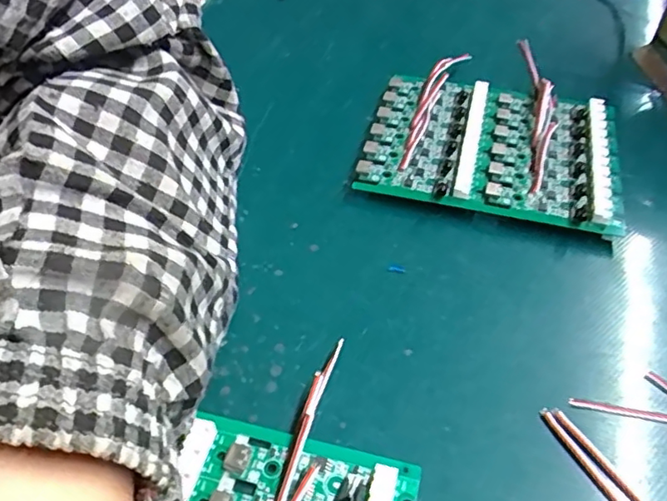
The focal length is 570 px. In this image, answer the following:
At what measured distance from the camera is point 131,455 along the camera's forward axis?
0.137 metres

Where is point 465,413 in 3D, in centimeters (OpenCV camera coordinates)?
(4.8, 5.9, 20.8)

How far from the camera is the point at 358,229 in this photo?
271 millimetres

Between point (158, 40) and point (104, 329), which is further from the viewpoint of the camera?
point (158, 40)

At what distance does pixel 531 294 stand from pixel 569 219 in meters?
0.043

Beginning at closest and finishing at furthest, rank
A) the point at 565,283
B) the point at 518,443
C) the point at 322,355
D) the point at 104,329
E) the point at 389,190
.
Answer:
the point at 104,329 < the point at 518,443 < the point at 322,355 < the point at 565,283 < the point at 389,190

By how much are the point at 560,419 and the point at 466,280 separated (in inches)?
2.73

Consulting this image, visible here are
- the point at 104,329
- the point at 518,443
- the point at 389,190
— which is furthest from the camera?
the point at 389,190

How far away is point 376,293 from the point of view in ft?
0.805

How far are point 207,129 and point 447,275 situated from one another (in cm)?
12.0

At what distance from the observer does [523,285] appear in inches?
9.74

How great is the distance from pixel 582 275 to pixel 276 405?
143 millimetres

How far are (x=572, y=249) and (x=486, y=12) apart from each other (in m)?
0.217

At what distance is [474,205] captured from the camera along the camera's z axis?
0.269 meters

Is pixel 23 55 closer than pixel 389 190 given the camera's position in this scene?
Yes

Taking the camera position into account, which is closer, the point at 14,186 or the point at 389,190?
the point at 14,186

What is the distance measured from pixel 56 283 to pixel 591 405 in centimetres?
18.2

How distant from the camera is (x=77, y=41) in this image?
0.669ft

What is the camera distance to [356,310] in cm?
23.9

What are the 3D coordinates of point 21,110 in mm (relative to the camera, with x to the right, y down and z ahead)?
(-97, -43, 177)

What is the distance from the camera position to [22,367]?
0.435 feet

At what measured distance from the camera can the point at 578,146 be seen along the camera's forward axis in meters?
0.288

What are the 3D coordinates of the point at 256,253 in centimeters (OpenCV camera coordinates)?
(-3.5, 0.1, 25.9)
